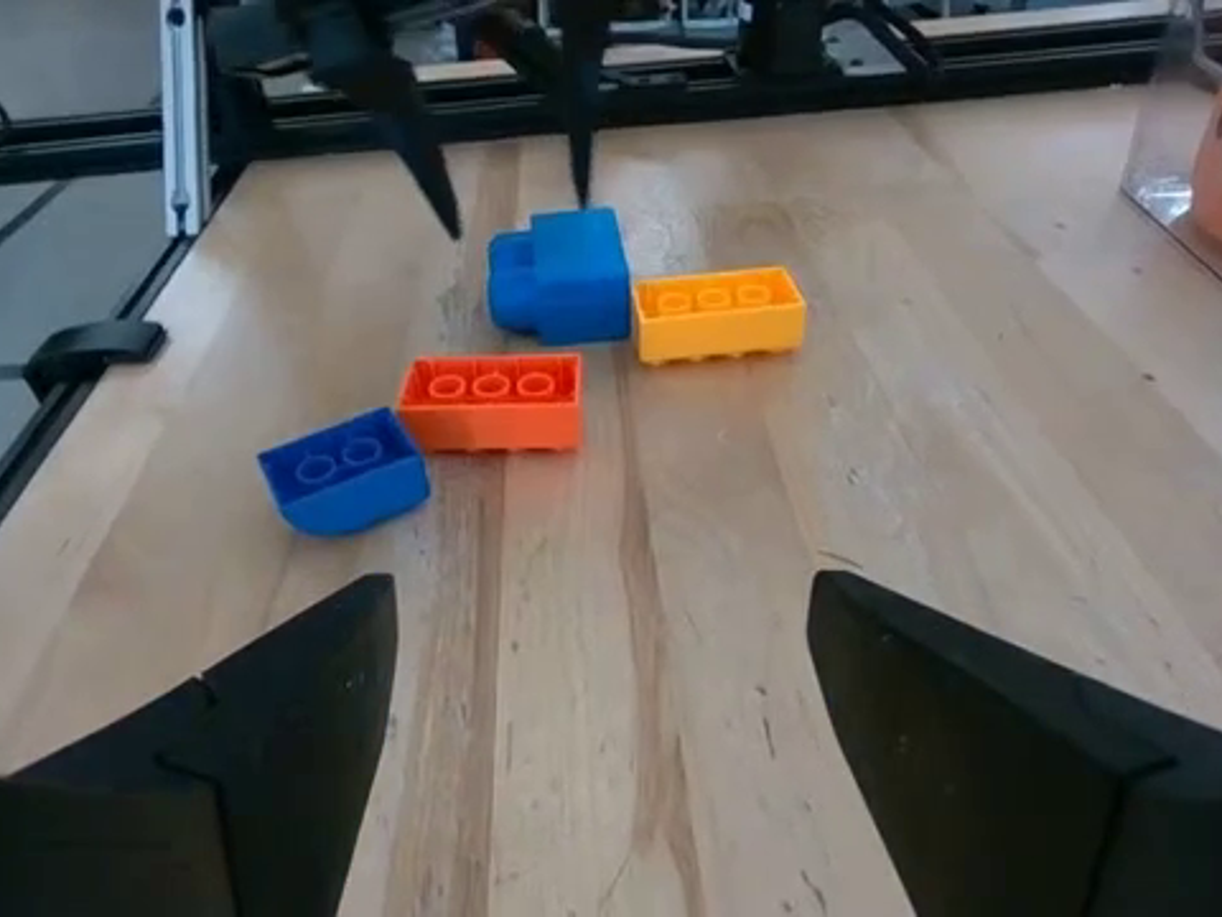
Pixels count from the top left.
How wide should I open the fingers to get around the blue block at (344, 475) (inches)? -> Close to 1.9 in.
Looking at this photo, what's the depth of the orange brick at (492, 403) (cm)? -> Roughly 29.2 cm from the viewpoint.
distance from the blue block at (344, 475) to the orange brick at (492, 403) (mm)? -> Around 57 mm.
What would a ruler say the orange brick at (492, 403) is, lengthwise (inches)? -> Maybe 2.6 in.
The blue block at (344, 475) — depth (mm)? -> Somewhere near 272 mm.
